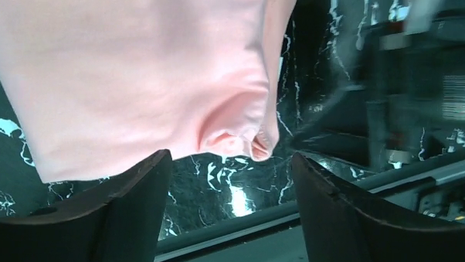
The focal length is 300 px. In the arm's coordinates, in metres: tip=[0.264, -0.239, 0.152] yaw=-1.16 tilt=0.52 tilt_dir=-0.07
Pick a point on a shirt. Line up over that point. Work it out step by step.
Shirt: pixel (141, 32)
Going straight down, the gripper lands at: (197, 90)
Gap right in the picture ≈ -0.039 m
Gap up in the picture ≈ 0.048 m
Picture right, in the arm's axes = (cos(yaw), sin(yaw)) = (cos(-1.16), sin(-1.16)) = (0.399, -0.917)
Picture up, in the arm's axes = (-sin(yaw), cos(yaw)) = (0.917, 0.399)
Move = gap right × picture right + gap up × picture up = -0.039 × (0.399, -0.917) + 0.048 × (0.917, 0.399) = (0.028, 0.055) m
Goal = tip + move = (0.264, -0.239) + (0.028, 0.055) = (0.292, -0.184) m
Distance to move = √(0.028² + 0.055²) = 0.062 m
Already lined up (within 0.02 m)? 0.062 ≥ 0.02, so no
